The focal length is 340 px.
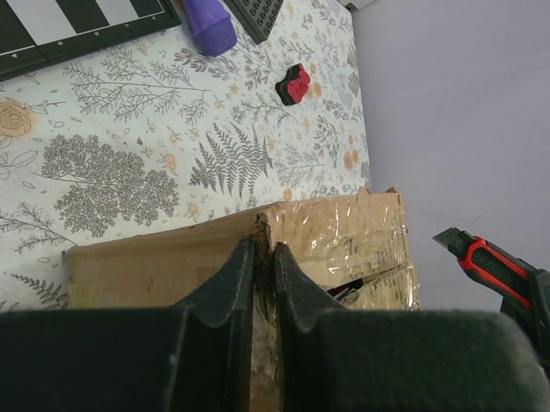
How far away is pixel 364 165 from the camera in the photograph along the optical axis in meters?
0.757

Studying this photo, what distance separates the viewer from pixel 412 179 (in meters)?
0.767

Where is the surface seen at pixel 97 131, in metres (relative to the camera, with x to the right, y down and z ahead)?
(-0.154, -0.070, 0.301)

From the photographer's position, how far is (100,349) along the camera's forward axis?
31mm

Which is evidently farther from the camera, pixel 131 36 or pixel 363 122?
pixel 363 122

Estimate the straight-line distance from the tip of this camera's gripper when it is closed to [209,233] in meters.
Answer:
0.028

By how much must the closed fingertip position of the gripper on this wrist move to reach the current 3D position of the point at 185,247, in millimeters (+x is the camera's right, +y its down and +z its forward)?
(-40, 1, 17)

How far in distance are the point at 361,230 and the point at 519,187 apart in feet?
2.064

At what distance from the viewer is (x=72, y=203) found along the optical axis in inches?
11.02

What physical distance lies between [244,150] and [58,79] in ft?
0.742

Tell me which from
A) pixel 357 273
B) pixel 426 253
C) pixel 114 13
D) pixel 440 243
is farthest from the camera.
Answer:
pixel 426 253

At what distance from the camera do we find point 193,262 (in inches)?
6.39

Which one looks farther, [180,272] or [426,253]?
[426,253]

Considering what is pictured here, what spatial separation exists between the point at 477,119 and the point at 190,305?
0.780 meters

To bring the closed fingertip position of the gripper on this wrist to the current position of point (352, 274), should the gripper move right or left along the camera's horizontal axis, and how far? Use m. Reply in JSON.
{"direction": "right", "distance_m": 0.048}

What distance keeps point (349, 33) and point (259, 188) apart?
51.7cm

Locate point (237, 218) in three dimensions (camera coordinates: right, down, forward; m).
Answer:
(-0.013, 0.004, 0.147)

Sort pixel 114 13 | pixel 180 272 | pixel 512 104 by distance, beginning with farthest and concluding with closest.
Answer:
pixel 512 104 → pixel 114 13 → pixel 180 272

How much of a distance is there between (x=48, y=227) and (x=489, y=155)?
29.69 inches

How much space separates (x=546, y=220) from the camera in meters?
0.624

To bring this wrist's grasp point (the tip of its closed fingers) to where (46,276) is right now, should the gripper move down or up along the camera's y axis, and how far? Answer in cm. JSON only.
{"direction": "down", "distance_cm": 3.5}

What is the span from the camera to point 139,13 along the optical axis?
0.323 m

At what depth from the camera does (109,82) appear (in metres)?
0.314

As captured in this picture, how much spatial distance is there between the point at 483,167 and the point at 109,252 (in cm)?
72.2

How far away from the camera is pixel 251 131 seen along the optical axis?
0.467 meters

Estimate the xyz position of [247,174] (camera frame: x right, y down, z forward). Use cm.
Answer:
(-2.8, -4.6, 45.2)

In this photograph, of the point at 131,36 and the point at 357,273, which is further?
the point at 131,36
